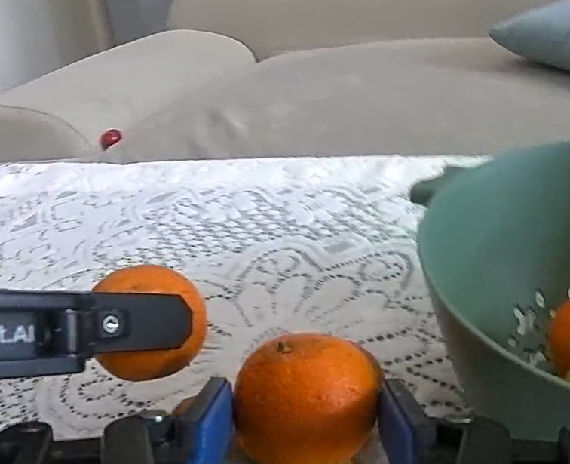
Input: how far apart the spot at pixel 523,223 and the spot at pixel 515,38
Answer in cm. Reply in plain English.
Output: From the spot at pixel 523,223 to the spot at pixel 515,38 it is 52.7 centimeters.
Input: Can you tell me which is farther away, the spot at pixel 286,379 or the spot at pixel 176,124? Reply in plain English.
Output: Between the spot at pixel 286,379 and the spot at pixel 176,124, the one lying at greater depth is the spot at pixel 176,124.
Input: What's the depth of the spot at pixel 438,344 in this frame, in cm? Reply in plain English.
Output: The range from the camera to the spot at pixel 438,344 is 27.1 centimeters.
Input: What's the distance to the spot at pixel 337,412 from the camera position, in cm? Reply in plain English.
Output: Looking through the camera, the spot at pixel 337,412 is about 13.2 centimeters away.
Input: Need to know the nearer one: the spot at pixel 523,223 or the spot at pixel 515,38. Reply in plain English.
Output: Checking the spot at pixel 523,223 against the spot at pixel 515,38, the one with less depth is the spot at pixel 523,223.
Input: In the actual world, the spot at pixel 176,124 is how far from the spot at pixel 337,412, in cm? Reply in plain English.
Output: Straight-line distance, the spot at pixel 176,124 to the spot at pixel 337,412: 67.9 centimeters.
